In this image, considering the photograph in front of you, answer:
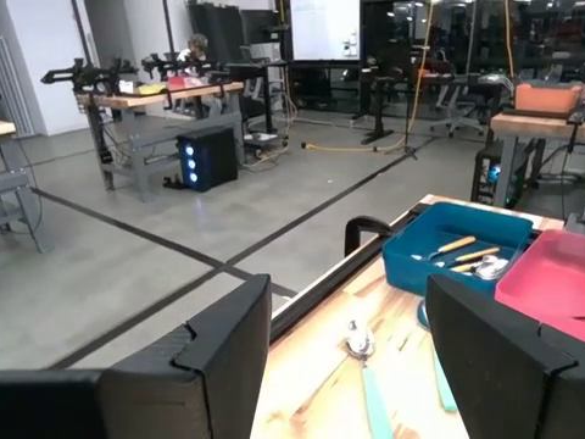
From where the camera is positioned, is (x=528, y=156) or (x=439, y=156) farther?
(x=439, y=156)

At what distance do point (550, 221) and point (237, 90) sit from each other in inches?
132.26

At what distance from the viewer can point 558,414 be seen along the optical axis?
5.5cm

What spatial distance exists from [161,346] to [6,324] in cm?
243.6

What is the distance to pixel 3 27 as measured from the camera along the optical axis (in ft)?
16.967

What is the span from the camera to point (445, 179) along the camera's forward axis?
342.7 centimetres

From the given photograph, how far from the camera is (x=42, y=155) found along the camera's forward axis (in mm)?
5085

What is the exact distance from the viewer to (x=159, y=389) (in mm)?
47

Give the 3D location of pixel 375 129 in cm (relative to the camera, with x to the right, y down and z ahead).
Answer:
(104.4, -111.1, 486.5)

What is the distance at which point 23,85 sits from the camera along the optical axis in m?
5.494

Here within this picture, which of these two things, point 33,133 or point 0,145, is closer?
point 0,145

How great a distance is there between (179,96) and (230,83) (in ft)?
1.705

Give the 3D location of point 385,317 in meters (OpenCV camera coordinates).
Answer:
(0.139, 0.146, 0.578)

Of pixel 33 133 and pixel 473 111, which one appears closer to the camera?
pixel 473 111

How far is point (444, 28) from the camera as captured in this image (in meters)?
4.376

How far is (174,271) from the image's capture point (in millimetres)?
2350

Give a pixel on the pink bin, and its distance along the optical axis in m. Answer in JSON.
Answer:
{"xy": [552, 274], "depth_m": 0.645}

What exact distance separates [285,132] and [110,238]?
2.957m
